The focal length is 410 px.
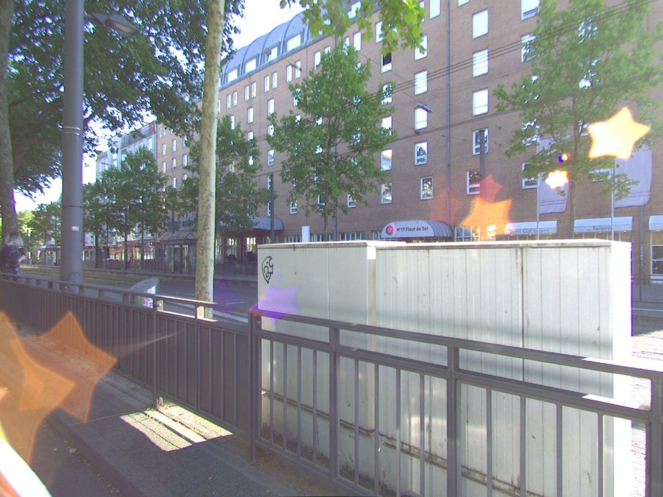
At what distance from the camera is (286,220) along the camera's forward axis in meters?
43.7

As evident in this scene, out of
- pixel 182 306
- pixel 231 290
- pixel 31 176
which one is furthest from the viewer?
pixel 31 176

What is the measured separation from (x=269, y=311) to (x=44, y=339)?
241 inches

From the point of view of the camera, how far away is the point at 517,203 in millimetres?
27558

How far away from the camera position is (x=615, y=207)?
65.5 feet

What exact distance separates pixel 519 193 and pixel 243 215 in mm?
19141

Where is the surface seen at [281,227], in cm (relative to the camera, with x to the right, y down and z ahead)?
(-531, -220, 4407)

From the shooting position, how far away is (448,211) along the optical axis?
30.9 m

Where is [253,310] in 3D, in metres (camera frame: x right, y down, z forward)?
(-2.28, 1.76, 12.10)

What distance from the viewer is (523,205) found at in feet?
89.5

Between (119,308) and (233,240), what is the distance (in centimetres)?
4107

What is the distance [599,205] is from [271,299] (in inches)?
804

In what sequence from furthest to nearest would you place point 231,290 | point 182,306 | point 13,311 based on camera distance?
1. point 231,290
2. point 182,306
3. point 13,311

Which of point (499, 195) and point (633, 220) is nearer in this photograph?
point (633, 220)

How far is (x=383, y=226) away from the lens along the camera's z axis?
35.0 m

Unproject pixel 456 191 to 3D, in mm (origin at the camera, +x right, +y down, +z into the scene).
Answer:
(9230, -4125, 30512)

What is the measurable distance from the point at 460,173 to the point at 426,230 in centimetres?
513

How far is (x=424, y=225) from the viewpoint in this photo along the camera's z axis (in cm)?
2921

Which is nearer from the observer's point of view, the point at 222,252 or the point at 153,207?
the point at 153,207

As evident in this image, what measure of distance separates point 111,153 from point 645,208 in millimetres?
31512

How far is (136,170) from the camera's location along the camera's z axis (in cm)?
3979

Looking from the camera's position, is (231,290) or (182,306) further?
(231,290)

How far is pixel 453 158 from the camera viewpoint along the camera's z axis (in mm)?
30705
